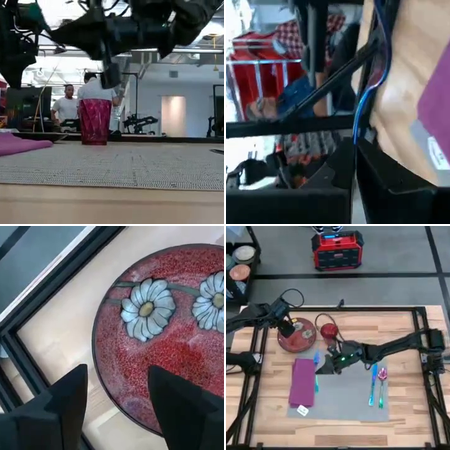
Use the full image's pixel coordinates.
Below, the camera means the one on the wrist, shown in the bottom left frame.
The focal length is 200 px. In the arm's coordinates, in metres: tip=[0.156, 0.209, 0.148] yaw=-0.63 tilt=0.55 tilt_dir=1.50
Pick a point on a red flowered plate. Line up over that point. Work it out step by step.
Red flowered plate: pixel (200, 332)
Spot straight below the gripper: (148, 367)
Error right in the image ≈ 0.061 m
Error up in the image ≈ 0.039 m
Image right, in the arm's axes = (cos(yaw), sin(yaw)) = (cos(-0.63), sin(-0.63)) = (0.808, -0.589)
Image up, in the arm's axes = (-sin(yaw), cos(yaw)) = (0.589, 0.808)
Move = error right × image right + error up × image up = 0.061 × (0.808, -0.589) + 0.039 × (0.589, 0.808) = (0.072, -0.004) m
New position = tip + move = (0.156, 0.209) + (0.072, -0.004) = (0.228, 0.205) m
Length of the move = √(0.072² + (-0.004)²) = 0.072 m
Lined up before moving (within 0.02 m)? 0.072 ≥ 0.02, so no
